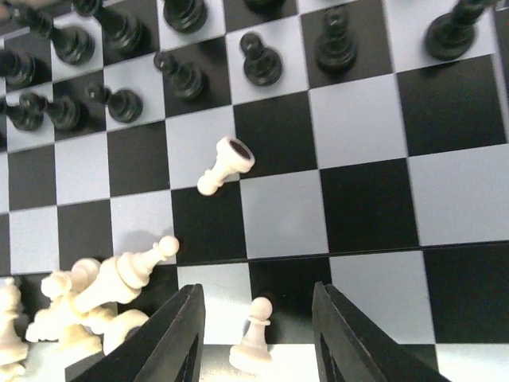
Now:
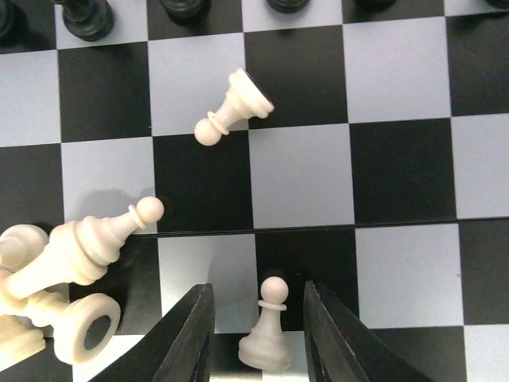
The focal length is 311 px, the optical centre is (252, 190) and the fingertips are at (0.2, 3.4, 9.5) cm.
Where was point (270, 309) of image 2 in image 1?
[257, 323]
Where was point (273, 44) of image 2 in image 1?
[255, 111]
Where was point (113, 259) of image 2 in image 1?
[143, 284]
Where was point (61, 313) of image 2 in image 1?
[108, 323]
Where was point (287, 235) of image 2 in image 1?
[273, 263]
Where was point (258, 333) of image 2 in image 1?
[246, 343]
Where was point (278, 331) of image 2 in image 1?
[262, 342]
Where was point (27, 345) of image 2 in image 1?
[88, 347]
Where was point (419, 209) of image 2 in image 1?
[385, 239]
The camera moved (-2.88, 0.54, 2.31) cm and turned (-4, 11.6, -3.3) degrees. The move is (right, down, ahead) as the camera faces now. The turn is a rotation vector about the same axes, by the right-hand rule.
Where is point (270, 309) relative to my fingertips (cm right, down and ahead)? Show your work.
Match in image 1: (257, 323)
Lens distortion: small
Without the rotation = (257, 323) rotated by (4, -11.6, 3.3) degrees = (187, 299)
Shift in x = 187 − 270 = -83 px
Pixels from centre = 187 − 252 = -65 px
Depth = (focal length × move right − pixels from centre × move ahead) ÷ shift = (311 × (-2.88) − (-65) × 2.31) ÷ (-83) = (-895.68 − (-150.15)) ÷ (-83) = -745.53 ÷ (-83) = 9.0 cm
Right of the camera = (x − centre x) × depth ÷ focal length = (270 − 252) × 9.0 ÷ 311 = 0.5 cm
Down from the camera = (y − centre y) × depth ÷ focal length = (309 − 190) × 9.0 ÷ 311 = 3.4 cm
From the fingertips = (right, down, depth) − fingertips = (0.5, 3.4, 9.0) − (0.2, 3.4, 9.5) = (0.3, 0.0, -0.5) cm
Would the fingertips close on that exact spot? yes
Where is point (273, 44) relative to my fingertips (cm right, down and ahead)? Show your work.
Match in image 1: (255, 111)
Lens distortion: small
Without the rotation = (255, 111) rotated by (4, -11.6, 3.3) degrees = (196, 84)
Shift in x = 196 − 273 = -77 px
Pixels from centre = 196 − 252 = -56 px
Depth = (focal length × move right − pixels from centre × move ahead) ÷ shift = (311 × (-2.88) − (-56) × 2.31) ÷ (-77) = (-895.68 − (-129.36)) ÷ (-77) = -766.32 ÷ (-77) = 10.0 cm
Right of the camera = (x − centre x) × depth ÷ focal length = (273 − 252) × 10.0 ÷ 311 = 0.7 cm
Down from the camera = (y − centre y) × depth ÷ focal length = (44 − 190) × 10.0 ÷ 311 = -4.7 cm
From the fingertips = (right, down, depth) − fingertips = (0.7, -4.7, 10.0) − (0.2, 3.4, 9.5) = (0.5, -8.1, 0.5) cm
Would the fingertips close on that exact spot? no
